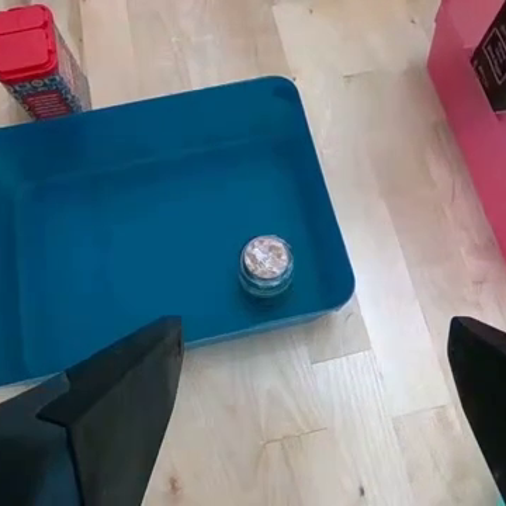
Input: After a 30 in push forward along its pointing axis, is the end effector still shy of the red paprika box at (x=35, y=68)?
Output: no
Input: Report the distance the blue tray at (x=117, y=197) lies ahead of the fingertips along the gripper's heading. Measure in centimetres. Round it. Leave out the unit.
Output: 28
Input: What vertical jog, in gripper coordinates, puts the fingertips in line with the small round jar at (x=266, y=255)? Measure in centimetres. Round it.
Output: 5 down
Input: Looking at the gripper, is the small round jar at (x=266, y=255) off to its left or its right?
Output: left
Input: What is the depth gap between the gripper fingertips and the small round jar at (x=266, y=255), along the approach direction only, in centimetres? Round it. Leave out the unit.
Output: 19
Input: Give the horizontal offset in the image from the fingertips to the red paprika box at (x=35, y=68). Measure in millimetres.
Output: 187 left
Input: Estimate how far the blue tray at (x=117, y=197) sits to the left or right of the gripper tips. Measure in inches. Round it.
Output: 6 left
